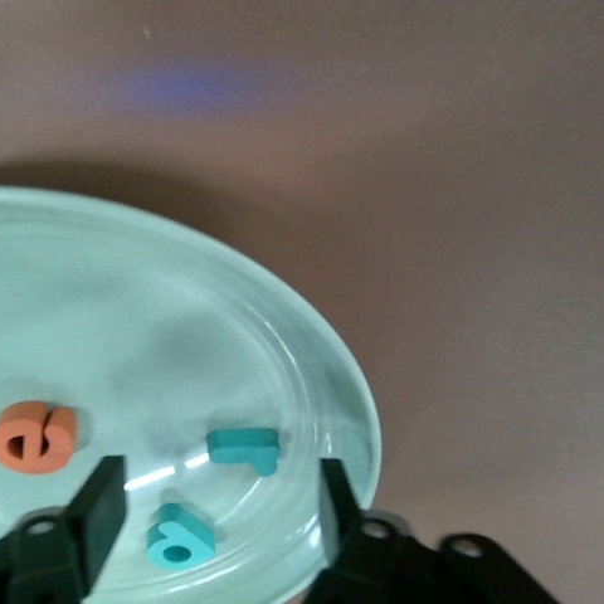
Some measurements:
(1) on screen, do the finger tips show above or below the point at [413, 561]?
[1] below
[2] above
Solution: 2
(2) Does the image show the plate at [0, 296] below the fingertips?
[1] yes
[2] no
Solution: 2
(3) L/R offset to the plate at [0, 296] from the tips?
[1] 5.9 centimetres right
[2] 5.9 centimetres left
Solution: 2
